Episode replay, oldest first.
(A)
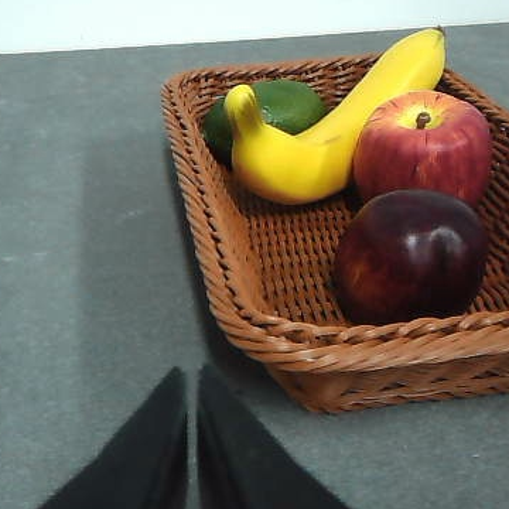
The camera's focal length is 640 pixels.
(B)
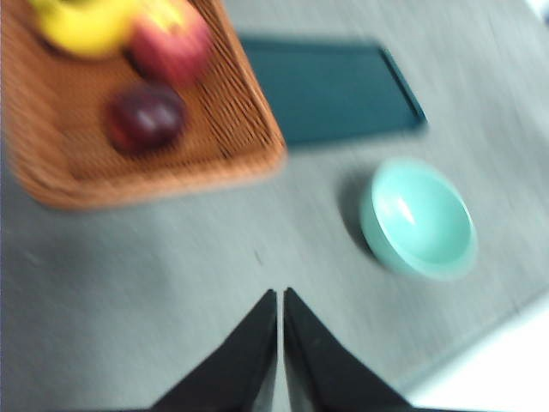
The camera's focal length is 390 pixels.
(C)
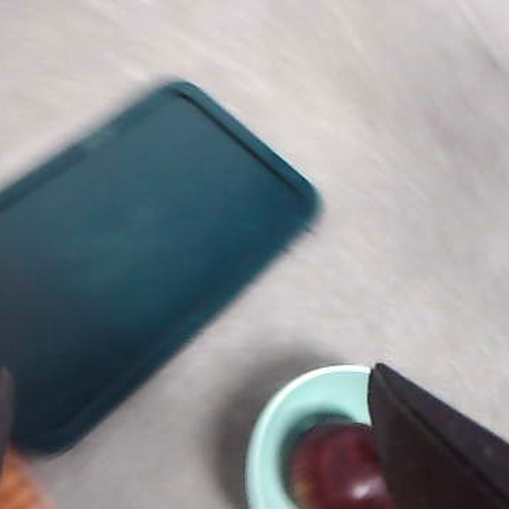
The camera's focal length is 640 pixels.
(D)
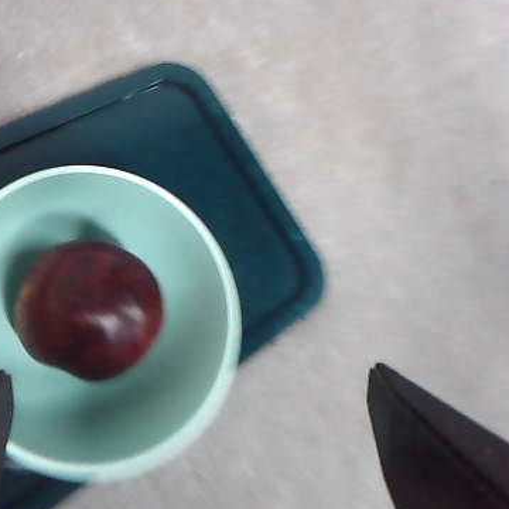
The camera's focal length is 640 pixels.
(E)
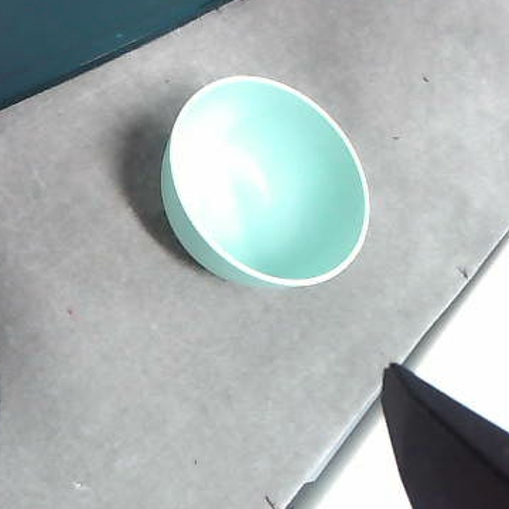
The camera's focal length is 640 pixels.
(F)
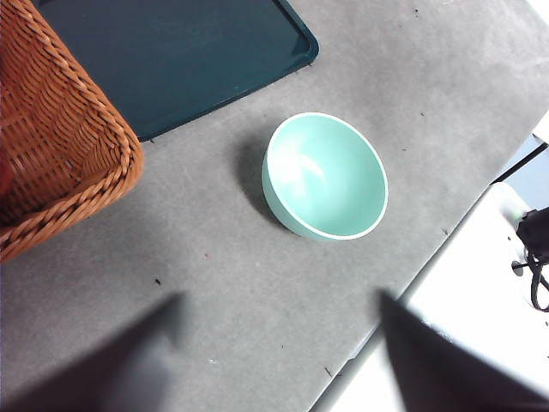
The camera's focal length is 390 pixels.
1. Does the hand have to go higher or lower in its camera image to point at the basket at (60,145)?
up
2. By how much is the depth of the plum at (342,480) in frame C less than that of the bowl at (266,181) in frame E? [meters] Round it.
0.08 m
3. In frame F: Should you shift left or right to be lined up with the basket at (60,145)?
left
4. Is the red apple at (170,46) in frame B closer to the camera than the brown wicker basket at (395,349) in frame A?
nope
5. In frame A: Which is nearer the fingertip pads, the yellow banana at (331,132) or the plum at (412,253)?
the plum
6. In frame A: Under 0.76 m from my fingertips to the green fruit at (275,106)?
yep
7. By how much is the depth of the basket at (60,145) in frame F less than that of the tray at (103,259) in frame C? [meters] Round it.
0.13 m
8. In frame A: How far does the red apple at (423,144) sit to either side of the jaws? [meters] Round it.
right: 0.11 m
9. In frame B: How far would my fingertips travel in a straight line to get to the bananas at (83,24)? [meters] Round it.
0.31 m
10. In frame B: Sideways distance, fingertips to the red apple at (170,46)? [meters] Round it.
left: 0.09 m
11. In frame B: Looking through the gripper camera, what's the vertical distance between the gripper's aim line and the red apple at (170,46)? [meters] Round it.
up: 0.08 m
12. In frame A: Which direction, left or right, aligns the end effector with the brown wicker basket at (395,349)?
right
